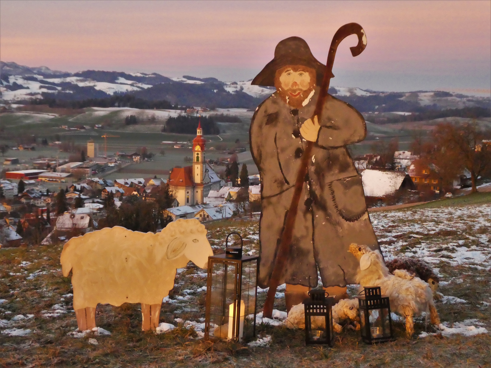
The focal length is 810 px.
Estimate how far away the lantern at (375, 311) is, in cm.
440.0
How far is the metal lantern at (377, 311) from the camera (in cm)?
440.0
